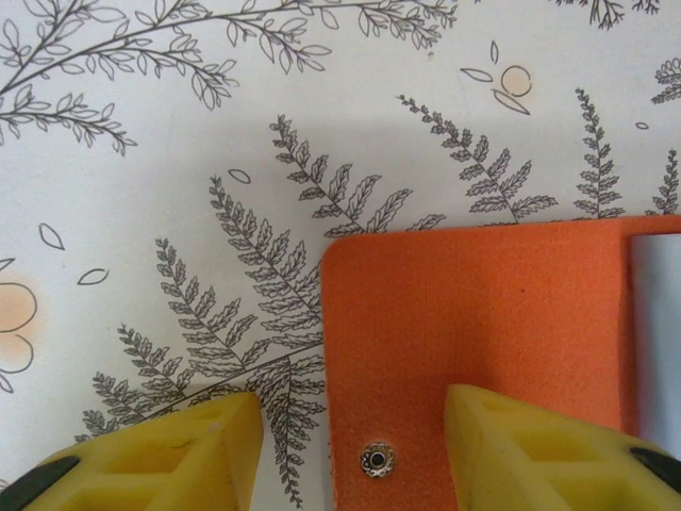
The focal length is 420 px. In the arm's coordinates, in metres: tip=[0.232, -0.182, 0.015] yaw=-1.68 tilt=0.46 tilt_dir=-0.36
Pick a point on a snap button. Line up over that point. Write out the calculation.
Snap button: at (377, 459)
Spot straight below the gripper: (351, 405)
Error right in the picture ≈ 0.005 m
Error up in the picture ≈ -0.012 m
Picture right, in the arm's axes = (cos(yaw), sin(yaw)) = (cos(-1.68), sin(-1.68)) = (-0.109, -0.994)
Picture up, in the arm's axes = (-sin(yaw), cos(yaw)) = (0.994, -0.109)
Move = error right * picture right + error up * picture up = 0.005 * (-0.109, -0.994) + (-0.012) * (0.994, -0.109) = (-0.012, -0.004) m
Target = tip + move = (0.232, -0.182) + (-0.012, -0.004) = (0.220, -0.186) m
Distance to move = sqrt((-0.012)^2 + (-0.004)^2) = 0.013 m
Lined up to begin with (within 0.02 m)? 0.013 < 0.02, so yes
